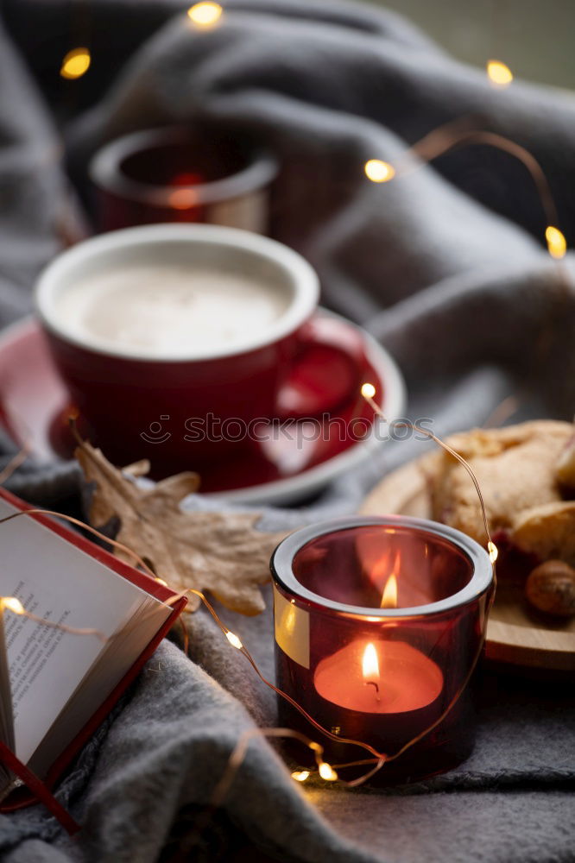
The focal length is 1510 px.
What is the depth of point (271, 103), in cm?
73.2
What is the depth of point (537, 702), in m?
0.486
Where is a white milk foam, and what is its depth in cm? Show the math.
Position in the image: (170, 309)
Opposite edges: (56, 309), (287, 307)
Size in the image = √((287 − 56)² + (309 − 307)²) = 231 px
Actual size ≈ 9.2 cm
Distance from the camera = focal length × actual size ÷ size in the image = 1510 × 9.2 ÷ 231 = 60.1 cm
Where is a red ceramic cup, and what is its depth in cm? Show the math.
Position in the image: (194, 377)
Opposite edges: (49, 346), (363, 359)
Size in the image = √((363 − 49)² + (359 − 346)²) = 314 px
Actual size ≈ 12.1 cm
Distance from the camera = focal length × actual size ÷ size in the image = 1510 × 12.1 ÷ 314 = 58.2 cm
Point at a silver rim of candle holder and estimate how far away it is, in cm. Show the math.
Position in the image: (388, 520)
Opposite edges: (270, 562), (491, 570)
Size in the image = √((491 − 270)² + (570 − 562)²) = 221 px
Actual size ≈ 6.6 cm
Distance from the camera = focal length × actual size ÷ size in the image = 1510 × 6.6 ÷ 221 = 45.1 cm
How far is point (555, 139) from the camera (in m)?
0.681
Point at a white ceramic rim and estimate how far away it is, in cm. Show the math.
Position in the image: (182, 234)
Opposite edges: (37, 283), (317, 283)
Size in the image = 317 − 37 = 280 px
Actual size ≈ 11.2 cm
Distance from the camera = focal length × actual size ÷ size in the image = 1510 × 11.2 ÷ 280 = 60.4 cm
